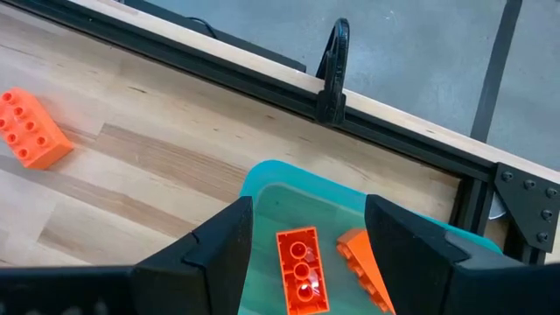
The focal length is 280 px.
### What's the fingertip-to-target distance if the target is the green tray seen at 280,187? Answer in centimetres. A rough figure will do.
Around 15 centimetres.

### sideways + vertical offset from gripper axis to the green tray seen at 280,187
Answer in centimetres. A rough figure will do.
2 centimetres to the left; 6 centimetres down.

